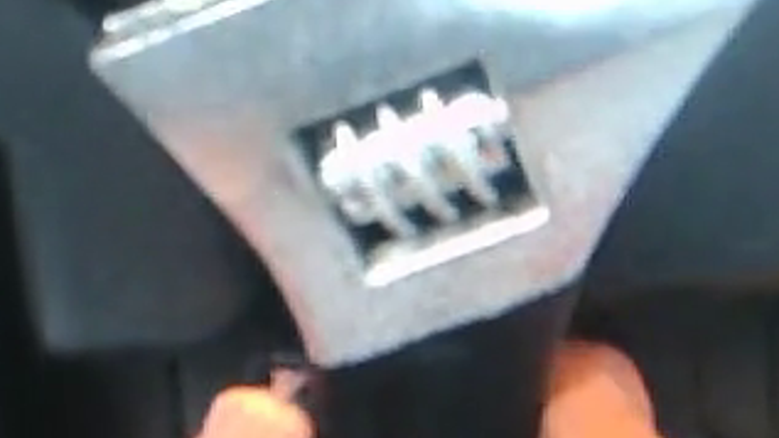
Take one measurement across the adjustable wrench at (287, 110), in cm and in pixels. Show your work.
Actual size ~ 4.3 cm
Edges: (98, 50), (608, 213)
Apparent size = sqrt((608 - 98)**2 + (213 - 50)**2) = 535 px
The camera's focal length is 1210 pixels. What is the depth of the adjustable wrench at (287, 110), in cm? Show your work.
Distance from the camera = focal length * actual size / apparent size = 1210 * 4.3 / 535 = 9.7 cm
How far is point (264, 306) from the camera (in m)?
0.112
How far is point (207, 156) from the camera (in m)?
0.096
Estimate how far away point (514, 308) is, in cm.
10.3
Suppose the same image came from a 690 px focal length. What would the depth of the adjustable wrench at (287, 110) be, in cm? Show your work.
Distance from the camera = focal length * actual size / apparent size = 690 * 4.3 / 535 = 5.5 cm
